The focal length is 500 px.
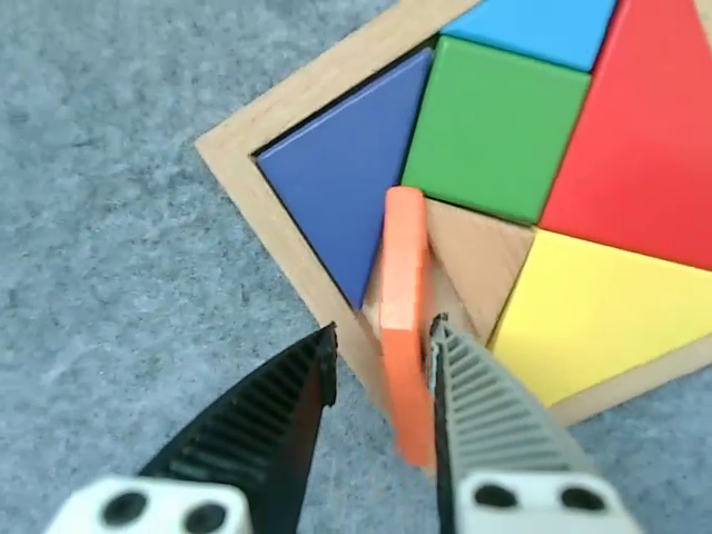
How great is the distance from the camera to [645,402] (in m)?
0.15

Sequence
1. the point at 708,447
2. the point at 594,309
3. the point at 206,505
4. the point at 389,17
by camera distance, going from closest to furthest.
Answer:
the point at 206,505, the point at 389,17, the point at 594,309, the point at 708,447

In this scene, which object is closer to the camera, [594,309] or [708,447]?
[594,309]

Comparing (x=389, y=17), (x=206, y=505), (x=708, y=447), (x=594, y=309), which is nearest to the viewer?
(x=206, y=505)

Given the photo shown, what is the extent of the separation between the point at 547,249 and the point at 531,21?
53mm

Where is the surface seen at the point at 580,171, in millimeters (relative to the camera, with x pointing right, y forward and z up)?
(54, 121, 23)

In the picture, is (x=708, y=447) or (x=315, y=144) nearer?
(x=315, y=144)

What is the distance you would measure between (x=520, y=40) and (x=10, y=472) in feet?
0.67

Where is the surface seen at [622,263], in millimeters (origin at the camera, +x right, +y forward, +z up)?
(68, 128, 1)

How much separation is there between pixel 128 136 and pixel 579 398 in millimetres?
142

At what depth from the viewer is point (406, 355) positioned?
11.9cm

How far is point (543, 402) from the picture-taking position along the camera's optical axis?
0.469ft

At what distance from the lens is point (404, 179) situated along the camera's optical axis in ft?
0.40

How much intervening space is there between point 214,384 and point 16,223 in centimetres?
7.2

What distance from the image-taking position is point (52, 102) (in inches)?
5.07

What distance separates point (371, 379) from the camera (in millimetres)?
145

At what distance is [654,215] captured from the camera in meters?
0.12

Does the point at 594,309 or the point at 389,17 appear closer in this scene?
the point at 389,17

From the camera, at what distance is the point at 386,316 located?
0.384 feet

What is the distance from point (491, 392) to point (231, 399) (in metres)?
0.05

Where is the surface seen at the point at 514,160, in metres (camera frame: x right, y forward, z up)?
(0.038, 0.120, 0.025)

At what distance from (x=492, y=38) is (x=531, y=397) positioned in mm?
77

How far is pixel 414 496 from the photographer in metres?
0.17
